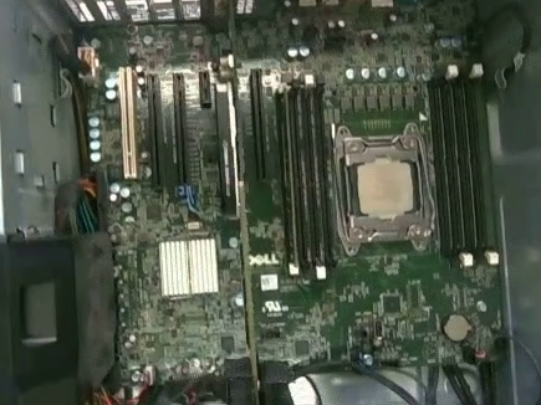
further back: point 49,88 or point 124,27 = point 124,27
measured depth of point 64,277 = 25.6 cm
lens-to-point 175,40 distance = 38.8 cm
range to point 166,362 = 37.9 cm
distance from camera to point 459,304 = 40.8 cm
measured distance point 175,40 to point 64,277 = 21.8 cm
